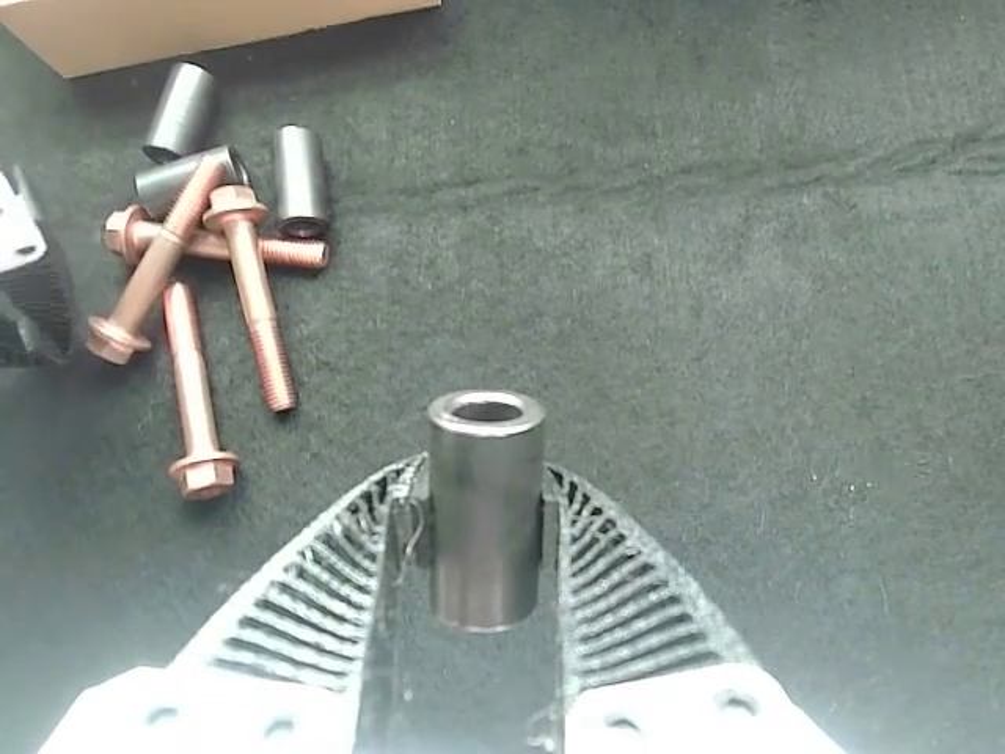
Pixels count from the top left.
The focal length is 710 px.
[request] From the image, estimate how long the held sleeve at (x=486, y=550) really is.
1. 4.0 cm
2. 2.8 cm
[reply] 1
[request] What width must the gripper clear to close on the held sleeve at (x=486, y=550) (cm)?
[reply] 1.8 cm
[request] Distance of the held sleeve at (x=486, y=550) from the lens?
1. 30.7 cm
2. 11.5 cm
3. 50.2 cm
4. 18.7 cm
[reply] 2
